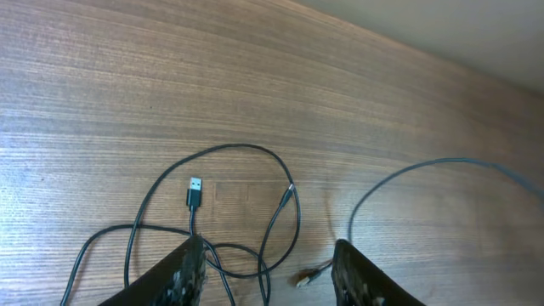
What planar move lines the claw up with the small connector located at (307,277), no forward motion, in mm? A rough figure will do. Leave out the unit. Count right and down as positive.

[41, 200]

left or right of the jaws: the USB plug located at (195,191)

left

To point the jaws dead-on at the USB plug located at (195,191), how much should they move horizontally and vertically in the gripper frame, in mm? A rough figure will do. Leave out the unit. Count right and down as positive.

[-79, 88]

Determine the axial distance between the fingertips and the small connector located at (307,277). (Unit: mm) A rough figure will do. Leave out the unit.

155

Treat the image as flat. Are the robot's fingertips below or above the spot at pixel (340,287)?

above

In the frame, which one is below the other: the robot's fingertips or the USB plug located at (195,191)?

the robot's fingertips

